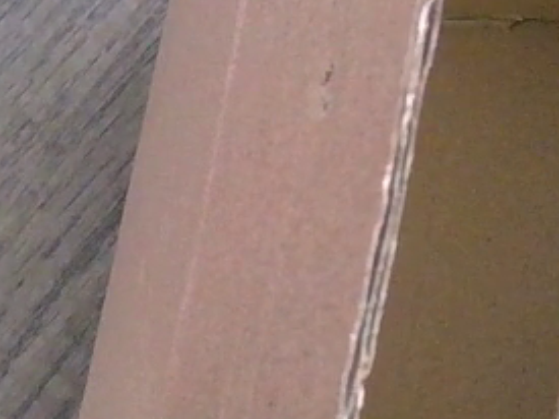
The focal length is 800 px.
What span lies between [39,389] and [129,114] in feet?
0.260

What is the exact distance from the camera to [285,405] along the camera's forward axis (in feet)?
0.201

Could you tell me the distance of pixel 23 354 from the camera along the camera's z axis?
8.23 inches

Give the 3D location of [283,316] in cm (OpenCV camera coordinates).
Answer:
(0.0, 0.8, 6.4)

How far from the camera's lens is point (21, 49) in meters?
0.216

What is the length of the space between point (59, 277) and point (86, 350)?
0.021m

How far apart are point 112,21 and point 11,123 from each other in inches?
1.61

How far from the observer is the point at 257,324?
6.8cm

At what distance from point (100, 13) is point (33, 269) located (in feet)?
0.245

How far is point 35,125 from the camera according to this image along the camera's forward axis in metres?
0.215

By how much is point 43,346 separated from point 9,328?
0.011m

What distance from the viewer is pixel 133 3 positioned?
22.4 centimetres

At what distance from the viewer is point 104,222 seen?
0.217m

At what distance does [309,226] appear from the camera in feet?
0.206

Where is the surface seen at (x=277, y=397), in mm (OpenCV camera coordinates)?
(0, 15, 63)

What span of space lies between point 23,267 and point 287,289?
16.3 centimetres

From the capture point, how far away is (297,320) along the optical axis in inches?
2.44

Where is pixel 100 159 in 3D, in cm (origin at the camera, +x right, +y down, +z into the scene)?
(-5.0, -1.4, 21.8)
